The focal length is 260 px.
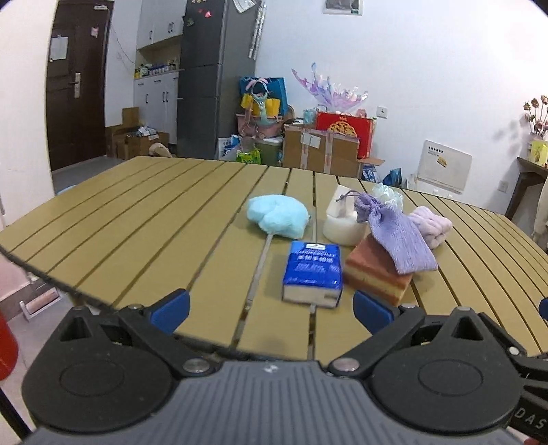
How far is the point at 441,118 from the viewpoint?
61.72 inches

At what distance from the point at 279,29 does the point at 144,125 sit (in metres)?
2.036

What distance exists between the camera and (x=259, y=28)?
1.905m

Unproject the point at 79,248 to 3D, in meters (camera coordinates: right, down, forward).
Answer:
(-0.251, 0.025, 0.262)

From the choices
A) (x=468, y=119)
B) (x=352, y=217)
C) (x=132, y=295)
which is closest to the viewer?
(x=132, y=295)

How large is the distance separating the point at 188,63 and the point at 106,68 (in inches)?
57.16

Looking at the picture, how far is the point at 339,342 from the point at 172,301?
14.1 cm

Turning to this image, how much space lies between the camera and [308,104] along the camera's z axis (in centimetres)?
201.3

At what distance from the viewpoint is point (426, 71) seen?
1.470 meters

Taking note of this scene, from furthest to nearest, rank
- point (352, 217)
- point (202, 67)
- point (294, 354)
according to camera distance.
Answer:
point (202, 67)
point (352, 217)
point (294, 354)

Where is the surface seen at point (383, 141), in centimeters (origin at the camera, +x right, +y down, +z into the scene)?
(90.6, -71.7, 188.3)

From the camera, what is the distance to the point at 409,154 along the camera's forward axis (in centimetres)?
181.2

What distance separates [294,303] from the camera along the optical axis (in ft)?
0.752

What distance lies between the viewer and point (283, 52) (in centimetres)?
197.0

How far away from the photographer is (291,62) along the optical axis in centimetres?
197.9

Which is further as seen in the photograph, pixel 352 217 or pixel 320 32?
pixel 320 32

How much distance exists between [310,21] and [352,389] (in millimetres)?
2552

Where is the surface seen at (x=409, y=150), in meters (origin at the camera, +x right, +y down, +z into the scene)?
(1.107, -0.642, 1.801)

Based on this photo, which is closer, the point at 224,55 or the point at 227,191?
the point at 227,191

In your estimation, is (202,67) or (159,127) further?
(159,127)

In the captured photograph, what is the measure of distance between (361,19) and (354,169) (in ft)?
4.621

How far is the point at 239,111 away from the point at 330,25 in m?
1.174

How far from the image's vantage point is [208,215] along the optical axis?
37.7cm
